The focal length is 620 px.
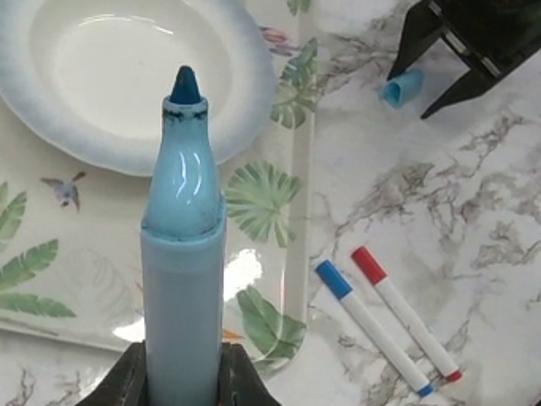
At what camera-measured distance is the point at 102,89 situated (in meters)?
0.453

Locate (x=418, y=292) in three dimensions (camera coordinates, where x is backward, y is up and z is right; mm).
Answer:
(-497, -71, 116)

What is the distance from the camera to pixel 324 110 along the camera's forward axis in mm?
557

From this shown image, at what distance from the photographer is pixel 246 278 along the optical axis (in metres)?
0.439

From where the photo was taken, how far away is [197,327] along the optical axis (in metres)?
0.112

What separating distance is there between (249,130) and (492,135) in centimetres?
28.6

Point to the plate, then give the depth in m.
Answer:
[129, 65], 0.474 m

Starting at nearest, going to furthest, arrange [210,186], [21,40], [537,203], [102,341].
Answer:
1. [210,186]
2. [102,341]
3. [21,40]
4. [537,203]

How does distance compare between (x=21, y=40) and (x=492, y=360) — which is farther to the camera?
(x=492, y=360)

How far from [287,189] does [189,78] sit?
1.280ft

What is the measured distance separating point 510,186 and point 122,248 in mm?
372

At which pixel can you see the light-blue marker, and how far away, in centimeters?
(183, 297), 10.7 centimeters

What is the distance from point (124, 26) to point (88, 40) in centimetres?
3.4

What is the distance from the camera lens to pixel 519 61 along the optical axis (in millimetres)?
521

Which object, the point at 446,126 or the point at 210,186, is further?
the point at 446,126

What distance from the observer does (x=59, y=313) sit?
1.230 ft

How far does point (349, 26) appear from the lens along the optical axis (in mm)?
625

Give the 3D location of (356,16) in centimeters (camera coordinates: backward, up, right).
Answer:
(-63.5, 17.8, 8.1)

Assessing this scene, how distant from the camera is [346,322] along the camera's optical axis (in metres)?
0.457
